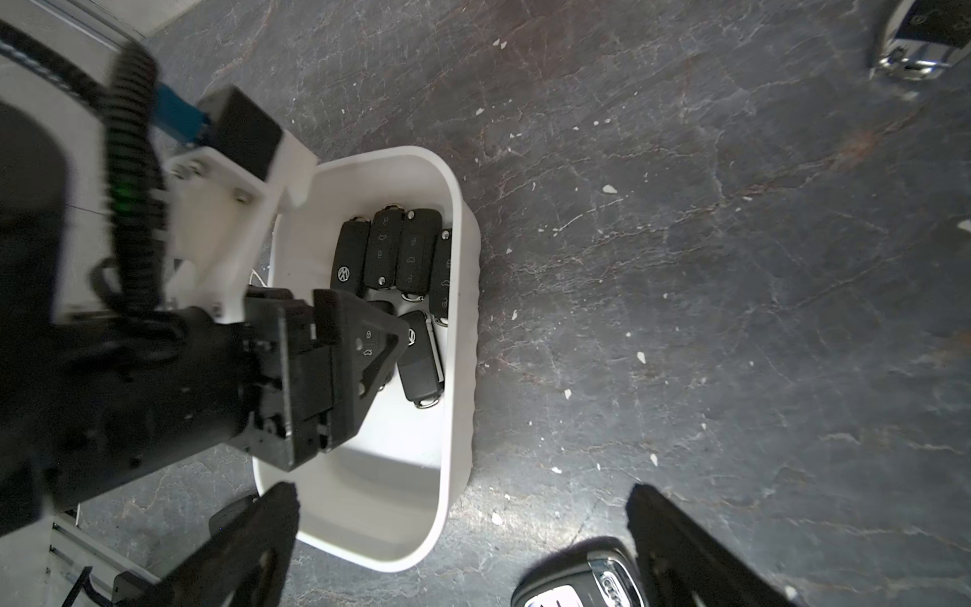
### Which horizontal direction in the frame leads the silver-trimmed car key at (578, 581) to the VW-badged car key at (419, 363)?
left

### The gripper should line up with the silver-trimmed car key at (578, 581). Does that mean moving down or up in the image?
down

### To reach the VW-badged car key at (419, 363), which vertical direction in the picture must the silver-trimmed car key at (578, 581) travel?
up

